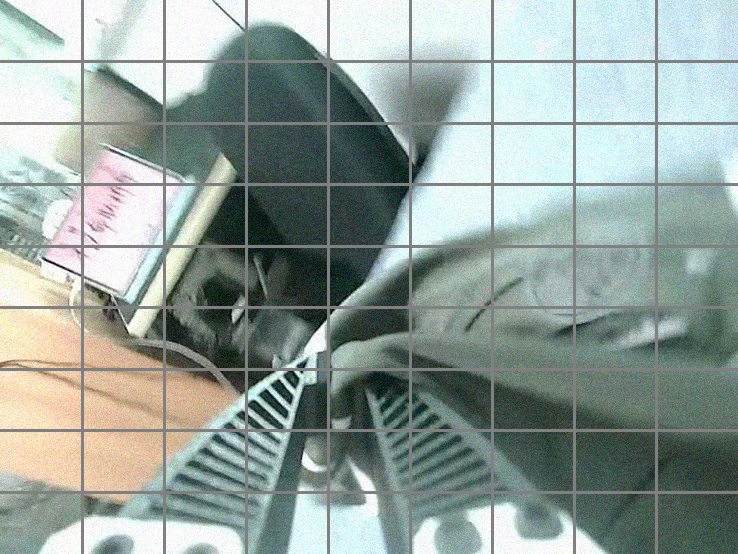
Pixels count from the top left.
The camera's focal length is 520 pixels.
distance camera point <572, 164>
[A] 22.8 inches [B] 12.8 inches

B

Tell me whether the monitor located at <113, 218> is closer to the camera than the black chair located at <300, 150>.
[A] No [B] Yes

A

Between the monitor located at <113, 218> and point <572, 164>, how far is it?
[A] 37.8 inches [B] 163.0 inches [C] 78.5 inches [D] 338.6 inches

A

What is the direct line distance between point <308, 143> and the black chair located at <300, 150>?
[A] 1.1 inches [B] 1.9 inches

A

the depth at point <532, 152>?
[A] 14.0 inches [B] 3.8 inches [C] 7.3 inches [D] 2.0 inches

A

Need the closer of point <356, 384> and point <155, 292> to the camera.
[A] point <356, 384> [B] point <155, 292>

A

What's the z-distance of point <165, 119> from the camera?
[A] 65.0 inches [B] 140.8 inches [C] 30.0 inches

A

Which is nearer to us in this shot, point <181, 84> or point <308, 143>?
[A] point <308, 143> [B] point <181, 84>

A

